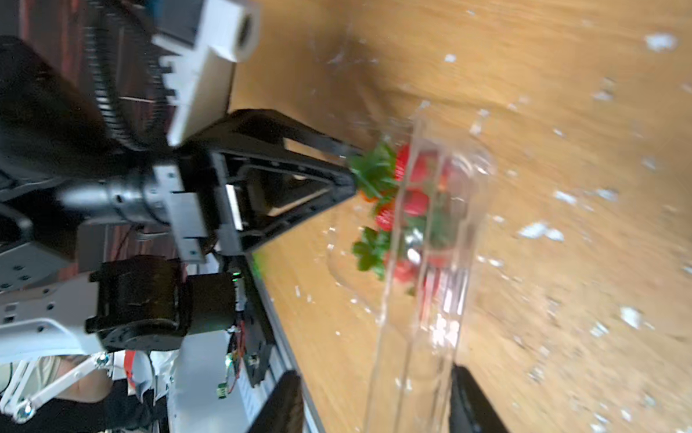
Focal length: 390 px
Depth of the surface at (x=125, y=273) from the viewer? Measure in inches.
Maybe 16.4 inches.
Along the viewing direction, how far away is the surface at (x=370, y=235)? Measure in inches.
Roughly 9.4 inches from the viewpoint.
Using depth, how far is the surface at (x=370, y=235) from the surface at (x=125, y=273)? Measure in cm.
Somewhere around 30.3 centimetres.
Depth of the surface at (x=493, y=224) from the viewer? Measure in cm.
Depth: 18.7 centimetres.
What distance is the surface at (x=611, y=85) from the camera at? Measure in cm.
About 13.8 centimetres from the camera.
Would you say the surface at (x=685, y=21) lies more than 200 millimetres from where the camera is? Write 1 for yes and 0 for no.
0
